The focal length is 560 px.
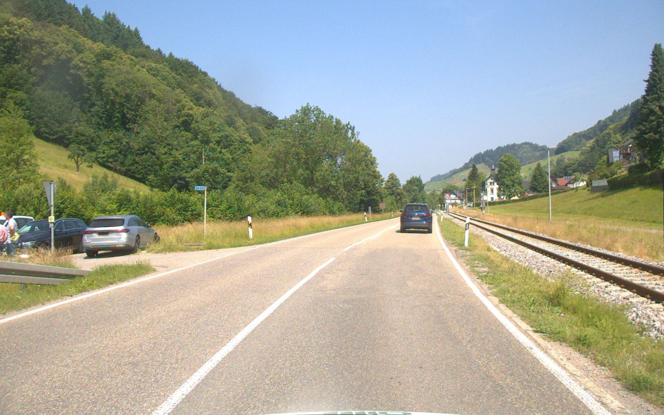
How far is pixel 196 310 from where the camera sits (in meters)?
8.41

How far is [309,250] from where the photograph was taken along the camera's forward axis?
1972 cm

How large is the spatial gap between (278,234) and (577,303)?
2145cm

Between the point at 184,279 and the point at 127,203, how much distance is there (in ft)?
130

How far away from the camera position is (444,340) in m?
6.59

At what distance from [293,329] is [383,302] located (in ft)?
8.25

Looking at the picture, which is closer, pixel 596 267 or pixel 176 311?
pixel 176 311

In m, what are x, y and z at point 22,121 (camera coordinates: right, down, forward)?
(-30.37, -7.57, 53.81)

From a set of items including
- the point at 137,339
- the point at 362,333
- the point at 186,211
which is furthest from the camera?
the point at 186,211

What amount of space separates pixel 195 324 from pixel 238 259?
9290mm

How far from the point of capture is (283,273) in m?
13.6

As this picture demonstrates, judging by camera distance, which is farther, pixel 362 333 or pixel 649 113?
pixel 649 113

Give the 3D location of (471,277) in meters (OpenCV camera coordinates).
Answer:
(2.97, 1.57, 12.42)

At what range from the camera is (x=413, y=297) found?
974 cm

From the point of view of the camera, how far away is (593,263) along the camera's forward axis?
16.9 m

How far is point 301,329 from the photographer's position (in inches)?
282

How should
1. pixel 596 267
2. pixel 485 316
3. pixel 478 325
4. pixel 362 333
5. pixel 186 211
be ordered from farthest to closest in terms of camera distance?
pixel 186 211 > pixel 596 267 > pixel 485 316 > pixel 478 325 > pixel 362 333

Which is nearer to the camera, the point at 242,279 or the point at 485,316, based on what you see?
the point at 485,316

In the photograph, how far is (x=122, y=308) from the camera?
8.54 m

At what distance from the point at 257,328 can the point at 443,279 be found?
239 inches

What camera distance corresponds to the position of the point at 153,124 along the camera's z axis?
70457 mm

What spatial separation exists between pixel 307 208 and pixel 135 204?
2853 centimetres

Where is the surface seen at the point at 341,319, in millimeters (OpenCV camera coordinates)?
(62, 1566, 7941)
